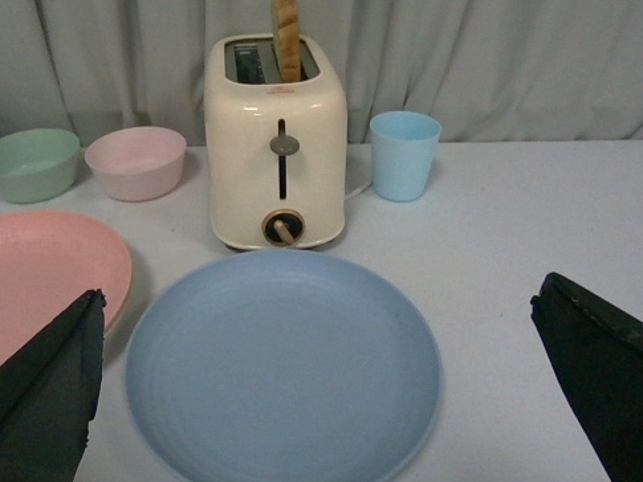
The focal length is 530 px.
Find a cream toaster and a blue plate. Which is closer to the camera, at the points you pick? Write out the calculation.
Cream toaster: at (276, 134), depth ≈ 44.6 cm
Blue plate: at (283, 366), depth ≈ 39.9 cm
Compare the depths: 39.9 < 44.6
Answer: blue plate
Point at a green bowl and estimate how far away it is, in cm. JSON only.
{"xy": [32, 155], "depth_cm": 67.1}
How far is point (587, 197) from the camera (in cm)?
59.2
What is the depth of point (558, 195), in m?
0.598
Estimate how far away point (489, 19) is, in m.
0.608
